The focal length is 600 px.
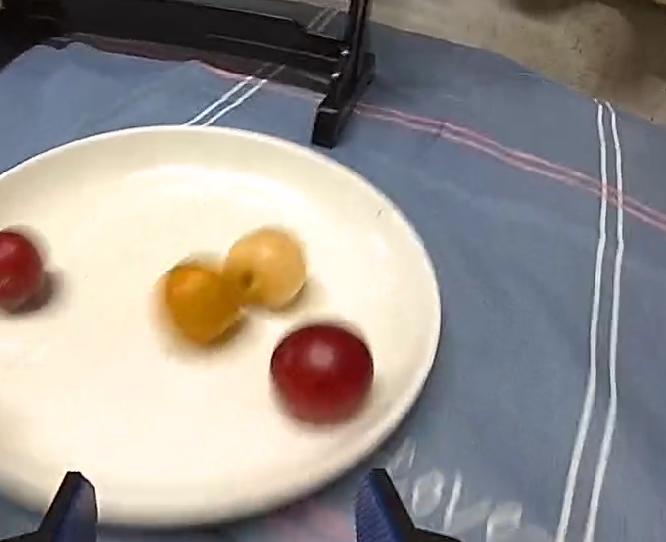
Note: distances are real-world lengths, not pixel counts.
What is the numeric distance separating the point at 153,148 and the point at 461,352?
21.6 centimetres

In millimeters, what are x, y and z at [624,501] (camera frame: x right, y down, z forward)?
(136, 98, 236)

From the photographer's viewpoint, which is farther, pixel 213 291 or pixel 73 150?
pixel 73 150

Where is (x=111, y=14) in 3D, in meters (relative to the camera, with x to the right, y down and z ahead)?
(-0.196, -0.245, 0.499)

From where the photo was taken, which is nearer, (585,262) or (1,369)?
(1,369)

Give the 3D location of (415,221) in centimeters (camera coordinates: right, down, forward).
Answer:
(5.2, -3.1, 37.2)

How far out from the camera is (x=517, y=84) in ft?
1.784

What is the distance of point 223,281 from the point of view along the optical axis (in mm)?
259

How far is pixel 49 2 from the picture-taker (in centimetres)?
50.8

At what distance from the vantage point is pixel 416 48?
1.942 ft

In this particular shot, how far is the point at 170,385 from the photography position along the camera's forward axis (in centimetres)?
25.4

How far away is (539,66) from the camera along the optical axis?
1007 mm

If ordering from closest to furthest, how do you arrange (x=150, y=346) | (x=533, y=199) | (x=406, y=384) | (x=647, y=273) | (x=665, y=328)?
1. (x=406, y=384)
2. (x=150, y=346)
3. (x=665, y=328)
4. (x=647, y=273)
5. (x=533, y=199)

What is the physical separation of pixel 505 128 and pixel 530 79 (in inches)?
5.06

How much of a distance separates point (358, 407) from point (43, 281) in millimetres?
175

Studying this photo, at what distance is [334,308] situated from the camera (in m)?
0.297

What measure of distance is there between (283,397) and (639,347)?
206 millimetres

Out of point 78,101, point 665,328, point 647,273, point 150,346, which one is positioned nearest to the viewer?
point 150,346

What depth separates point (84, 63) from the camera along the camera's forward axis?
0.497m

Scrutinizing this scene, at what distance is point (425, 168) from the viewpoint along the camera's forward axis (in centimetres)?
41.9

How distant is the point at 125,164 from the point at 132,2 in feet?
0.779

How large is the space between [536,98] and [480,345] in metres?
0.321

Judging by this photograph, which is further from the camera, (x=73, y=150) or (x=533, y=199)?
(x=533, y=199)
